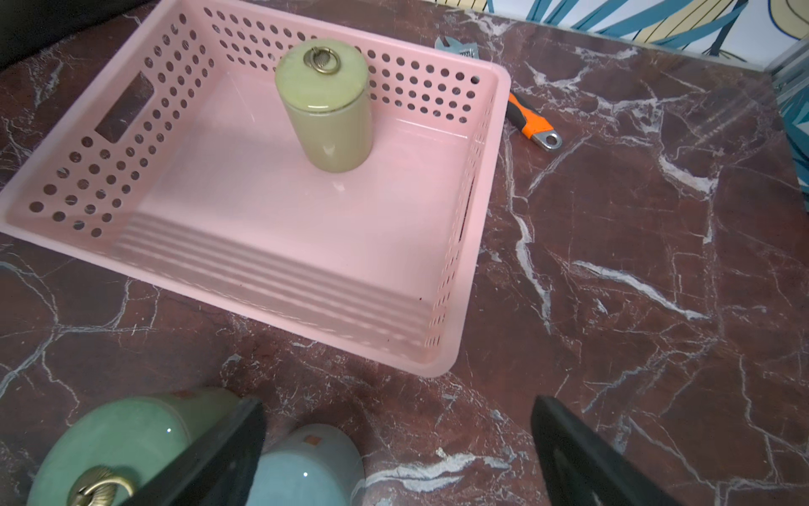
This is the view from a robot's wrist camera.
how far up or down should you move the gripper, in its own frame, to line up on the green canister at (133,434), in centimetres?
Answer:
6.5 centimetres down
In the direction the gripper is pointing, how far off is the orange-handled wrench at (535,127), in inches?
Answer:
about 11.3 inches
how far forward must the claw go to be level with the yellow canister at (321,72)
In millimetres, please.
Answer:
about 203 millimetres
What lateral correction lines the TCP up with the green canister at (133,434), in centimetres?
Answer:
14.4 centimetres left
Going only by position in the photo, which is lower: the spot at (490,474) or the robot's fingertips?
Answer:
the spot at (490,474)
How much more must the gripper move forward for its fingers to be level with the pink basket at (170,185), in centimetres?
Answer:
about 23.3 centimetres
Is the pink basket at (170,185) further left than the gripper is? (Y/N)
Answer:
Y
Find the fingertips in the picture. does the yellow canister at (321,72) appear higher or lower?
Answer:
higher
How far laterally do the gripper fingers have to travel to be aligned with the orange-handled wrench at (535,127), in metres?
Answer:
0.155 metres right
